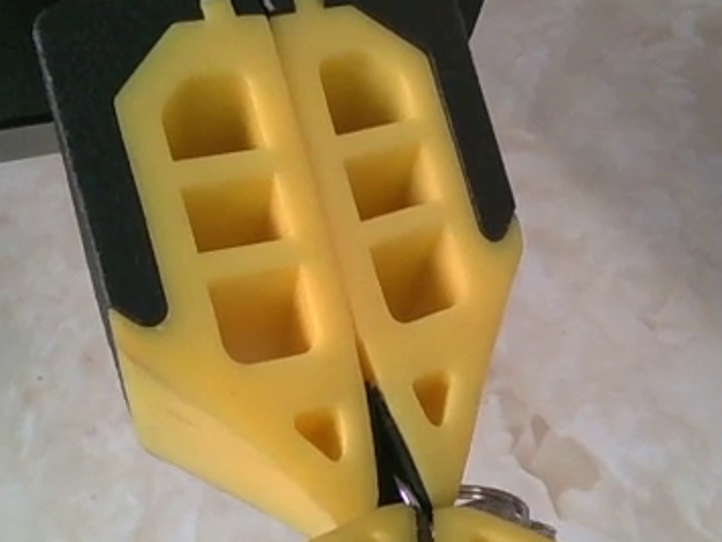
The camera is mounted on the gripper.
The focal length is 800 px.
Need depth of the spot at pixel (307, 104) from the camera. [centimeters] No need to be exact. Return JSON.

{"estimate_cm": 10}

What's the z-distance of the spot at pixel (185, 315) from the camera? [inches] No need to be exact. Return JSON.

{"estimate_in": 3}

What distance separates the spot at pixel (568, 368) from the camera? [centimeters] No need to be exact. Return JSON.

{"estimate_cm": 35}

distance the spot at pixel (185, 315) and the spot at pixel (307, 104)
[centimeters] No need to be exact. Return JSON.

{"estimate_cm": 3}

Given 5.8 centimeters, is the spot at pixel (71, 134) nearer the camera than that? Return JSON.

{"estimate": false}

